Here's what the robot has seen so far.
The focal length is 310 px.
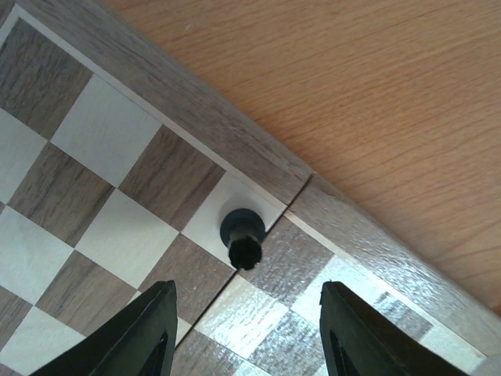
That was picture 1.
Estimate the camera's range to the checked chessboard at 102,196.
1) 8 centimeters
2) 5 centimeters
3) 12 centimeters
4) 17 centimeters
3
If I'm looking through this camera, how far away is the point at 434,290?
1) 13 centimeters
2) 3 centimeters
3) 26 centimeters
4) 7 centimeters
1
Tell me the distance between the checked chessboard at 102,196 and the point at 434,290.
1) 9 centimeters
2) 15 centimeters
2
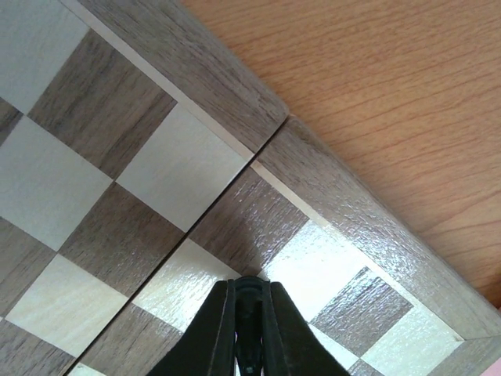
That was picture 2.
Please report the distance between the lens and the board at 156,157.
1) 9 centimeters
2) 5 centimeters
1
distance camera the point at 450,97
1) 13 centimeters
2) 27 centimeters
1
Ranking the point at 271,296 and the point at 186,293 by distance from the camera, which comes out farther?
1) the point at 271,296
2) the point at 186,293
2
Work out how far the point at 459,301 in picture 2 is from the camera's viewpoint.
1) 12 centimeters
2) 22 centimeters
1
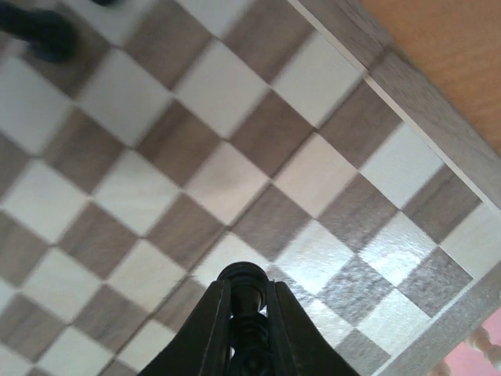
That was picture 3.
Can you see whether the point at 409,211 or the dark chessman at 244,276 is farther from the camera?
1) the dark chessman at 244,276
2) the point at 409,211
2
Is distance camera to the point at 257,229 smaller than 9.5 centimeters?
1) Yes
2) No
2
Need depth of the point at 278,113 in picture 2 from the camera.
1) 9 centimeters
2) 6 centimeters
1
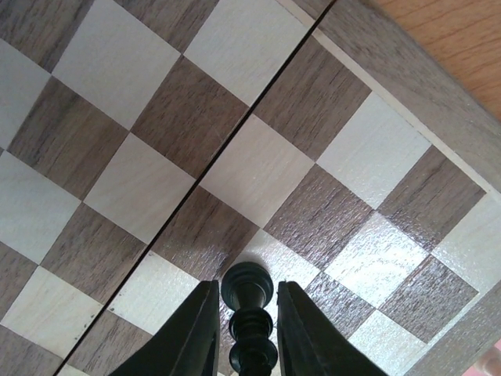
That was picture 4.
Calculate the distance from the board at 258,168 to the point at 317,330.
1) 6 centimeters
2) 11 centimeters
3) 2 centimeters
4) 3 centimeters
1
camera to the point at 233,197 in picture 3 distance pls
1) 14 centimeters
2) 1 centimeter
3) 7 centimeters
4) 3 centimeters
1
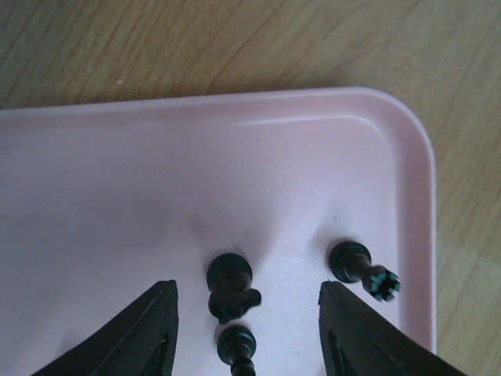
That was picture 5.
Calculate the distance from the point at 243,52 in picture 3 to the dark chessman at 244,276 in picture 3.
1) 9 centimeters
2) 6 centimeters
1
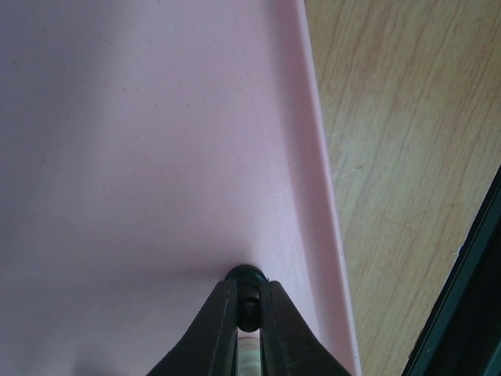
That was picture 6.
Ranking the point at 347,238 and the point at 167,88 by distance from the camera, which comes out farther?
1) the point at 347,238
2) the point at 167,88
1
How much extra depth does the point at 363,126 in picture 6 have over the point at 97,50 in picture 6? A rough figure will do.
2 centimeters
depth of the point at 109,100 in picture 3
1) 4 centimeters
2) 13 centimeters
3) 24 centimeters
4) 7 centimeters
2
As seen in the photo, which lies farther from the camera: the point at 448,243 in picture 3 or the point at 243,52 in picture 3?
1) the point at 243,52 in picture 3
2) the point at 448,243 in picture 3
2
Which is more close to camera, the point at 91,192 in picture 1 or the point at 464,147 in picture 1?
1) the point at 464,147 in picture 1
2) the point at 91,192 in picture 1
2
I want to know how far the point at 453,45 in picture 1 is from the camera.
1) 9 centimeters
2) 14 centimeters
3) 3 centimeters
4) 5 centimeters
2
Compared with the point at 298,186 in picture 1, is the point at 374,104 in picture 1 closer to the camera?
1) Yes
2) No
2
